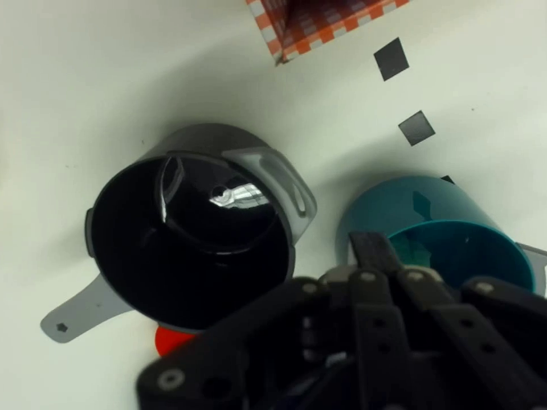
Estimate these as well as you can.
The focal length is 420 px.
Prompt: Give an estimate of the distance between point <96, 169> and point <513, 94>. I need it in millimetres. No need to be exact. Leave out the unit.
Response: 293

Prompt: Which is nearer to us in this shot, point <26, 310> or point <405, 62>?
Response: point <405, 62>

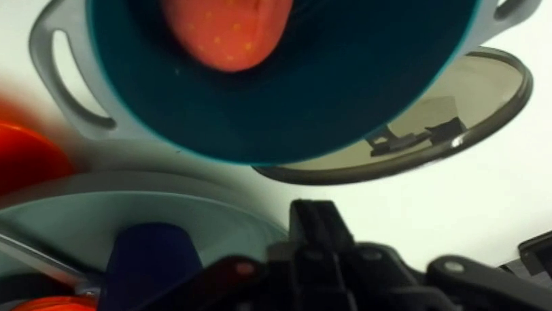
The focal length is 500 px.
Prompt: Give an estimate of the distance between point <359, 260> and point <379, 268>. I need it in millimetres. No need to be exact. Leave out the unit.
Response: 5

Prompt: Which is nearer to us in this shot, point <286, 162> or point <248, 241>?
Response: point <286, 162>

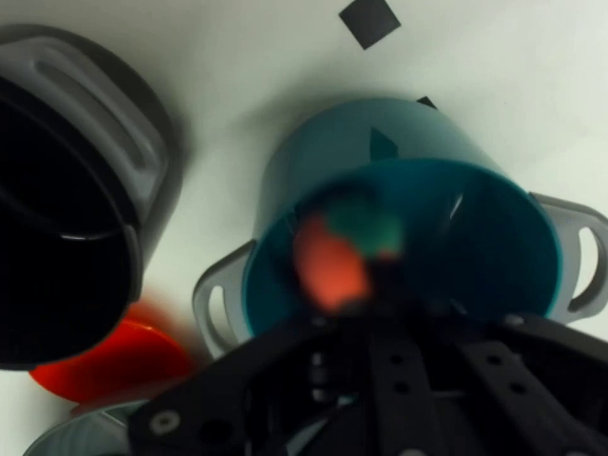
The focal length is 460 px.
Prompt: Give an estimate of the distance between point <281, 268> and point <429, 187>. I need it in millimetres. No need to be exact. Leave out the unit.
Response: 82

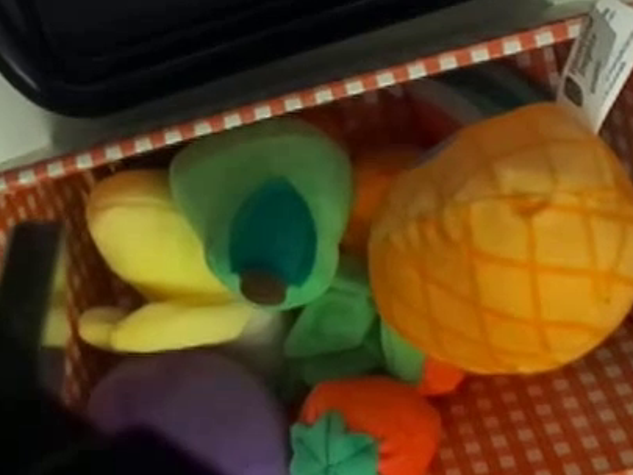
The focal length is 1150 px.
Prompt: Give an estimate of the distance between point <307, 441> and point <461, 111>. I need it in millimetres. No need to be exact. Leave out the unit.
Response: 140

